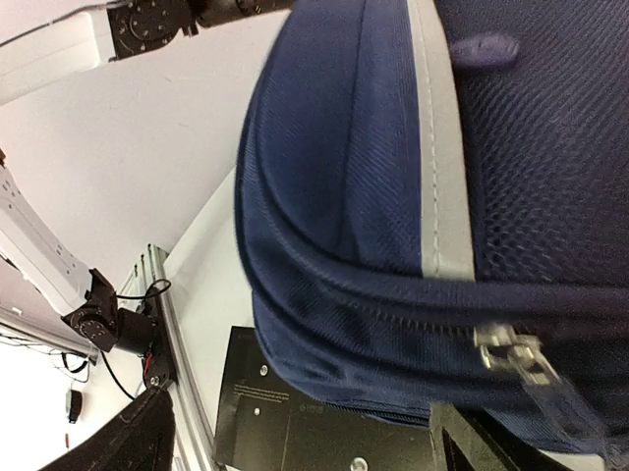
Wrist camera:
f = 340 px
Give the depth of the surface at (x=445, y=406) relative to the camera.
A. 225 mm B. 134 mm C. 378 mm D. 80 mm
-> D
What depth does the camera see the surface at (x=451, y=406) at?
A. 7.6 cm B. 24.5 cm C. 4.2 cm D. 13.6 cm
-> A
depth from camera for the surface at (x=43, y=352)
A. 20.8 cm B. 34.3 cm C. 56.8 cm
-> C
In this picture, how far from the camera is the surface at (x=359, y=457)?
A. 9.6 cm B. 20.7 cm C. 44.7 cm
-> B
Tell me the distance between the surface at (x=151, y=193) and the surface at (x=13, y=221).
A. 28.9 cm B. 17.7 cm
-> A
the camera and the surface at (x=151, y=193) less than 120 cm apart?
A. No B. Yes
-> B
